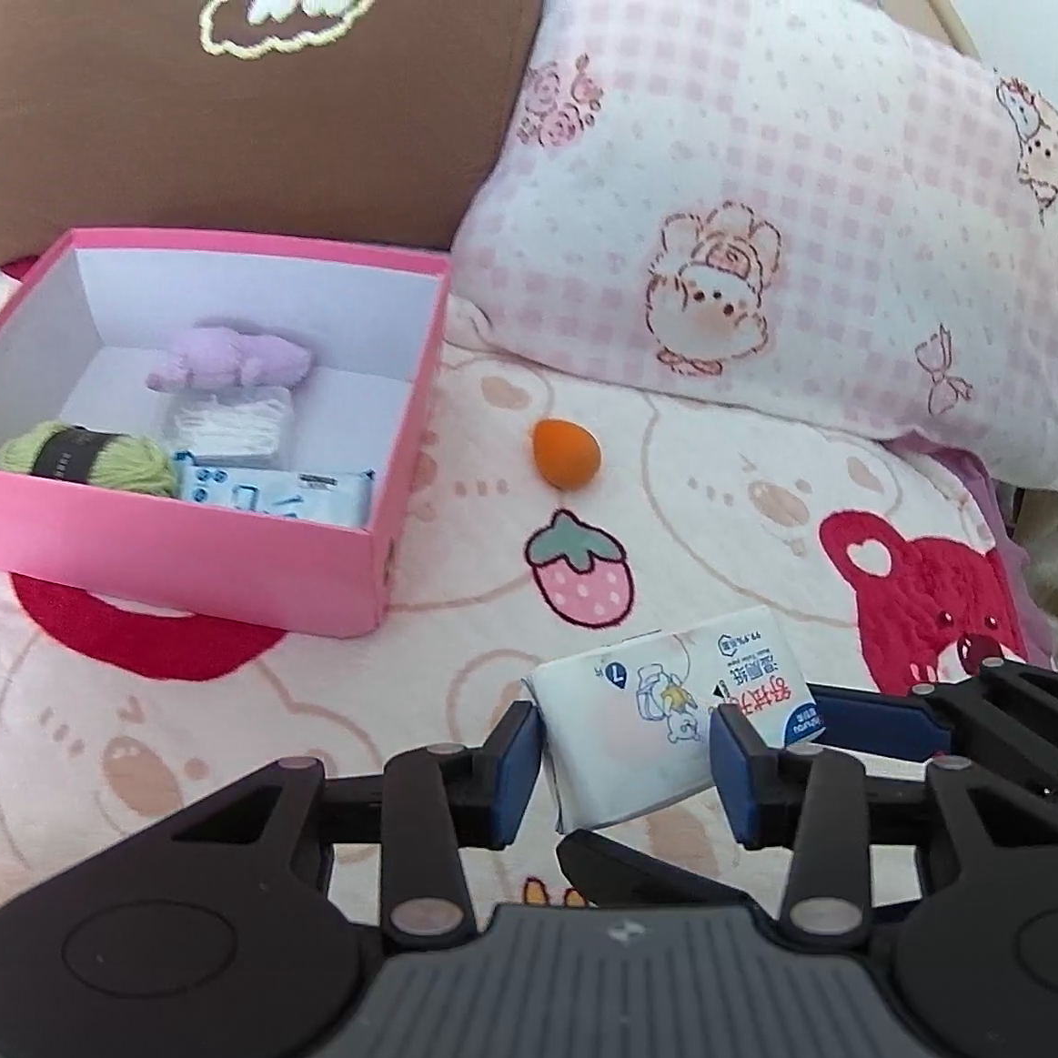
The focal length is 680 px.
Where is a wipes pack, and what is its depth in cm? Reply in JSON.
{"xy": [627, 712], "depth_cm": 15.7}
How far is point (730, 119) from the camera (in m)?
0.432
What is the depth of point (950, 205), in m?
0.469
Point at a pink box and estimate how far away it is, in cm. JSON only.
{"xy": [71, 350], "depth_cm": 35.0}
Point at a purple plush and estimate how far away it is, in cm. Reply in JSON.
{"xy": [207, 358], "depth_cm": 35.2}
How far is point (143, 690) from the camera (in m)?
0.287
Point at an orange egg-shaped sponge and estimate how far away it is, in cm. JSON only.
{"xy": [567, 453], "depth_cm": 42.4}
